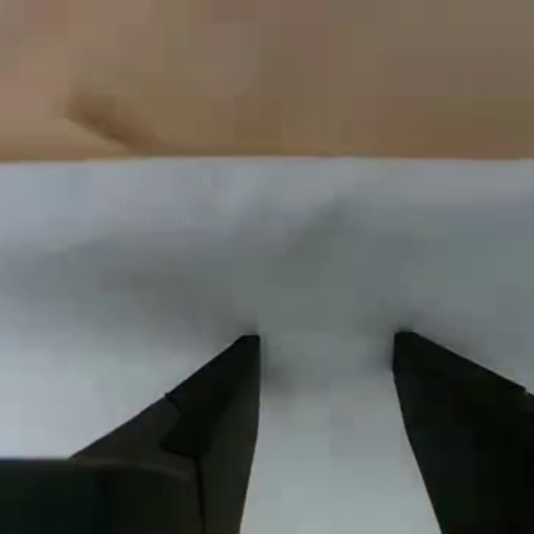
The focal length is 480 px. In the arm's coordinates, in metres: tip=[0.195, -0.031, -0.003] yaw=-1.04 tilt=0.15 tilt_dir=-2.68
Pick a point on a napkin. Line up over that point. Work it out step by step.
Napkin: at (282, 239)
Where the gripper would land: (328, 341)
Offset right in the picture ≈ -0.010 m
Offset up in the picture ≈ 0.027 m
Picture right, in the arm's axes = (cos(yaw), sin(yaw)) = (cos(-1.04), sin(-1.04)) = (0.506, -0.862)
Picture up, in the arm's axes = (-sin(yaw), cos(yaw)) = (0.862, 0.506)
Move = offset right × picture right + offset up × picture up = -0.010 × (0.506, -0.862) + 0.027 × (0.862, 0.506) = (0.018, 0.022) m
Target = tip + move = (0.195, -0.031) + (0.018, 0.022) = (0.213, -0.009) m
Length of the move = √(0.018² + 0.022²) = 0.028 m
Lined up already (within 0.02 m)? 0.028 ≥ 0.02, so no
